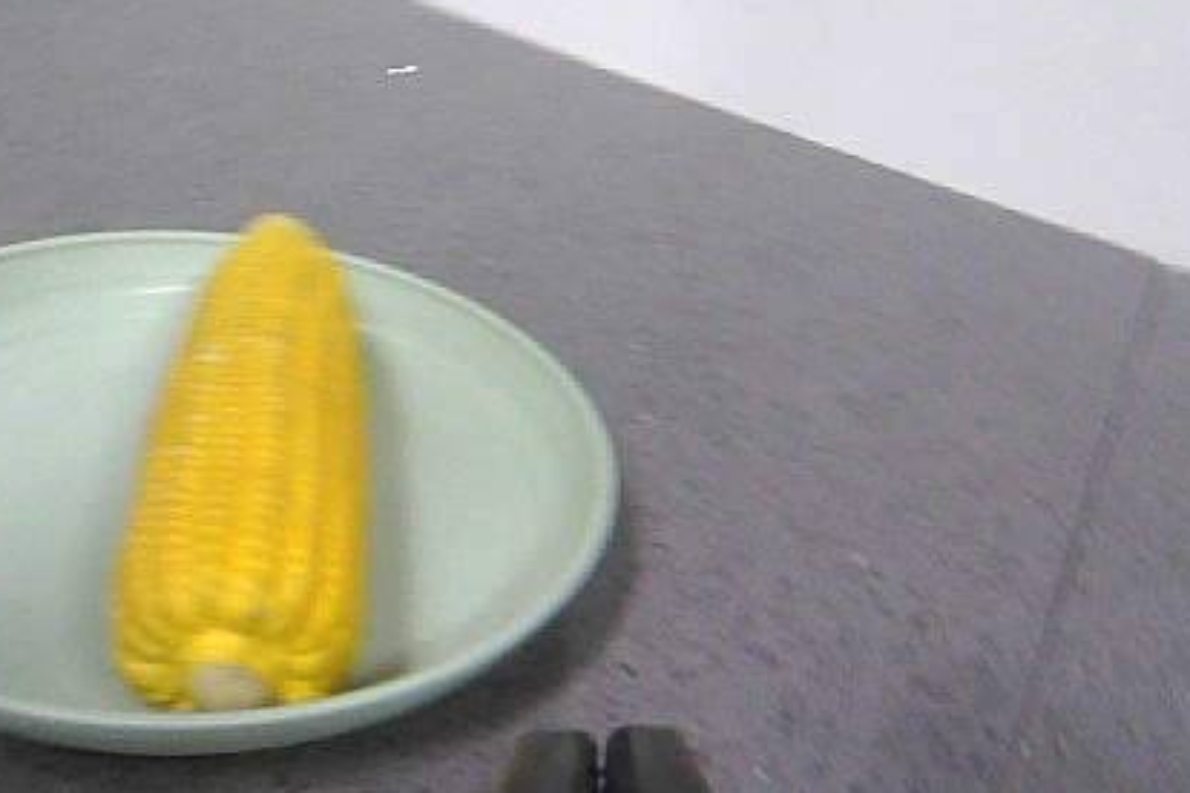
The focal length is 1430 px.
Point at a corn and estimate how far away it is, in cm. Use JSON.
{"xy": [240, 581], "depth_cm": 27.2}
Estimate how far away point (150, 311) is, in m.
0.38
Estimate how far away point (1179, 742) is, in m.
0.33
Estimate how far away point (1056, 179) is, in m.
0.60
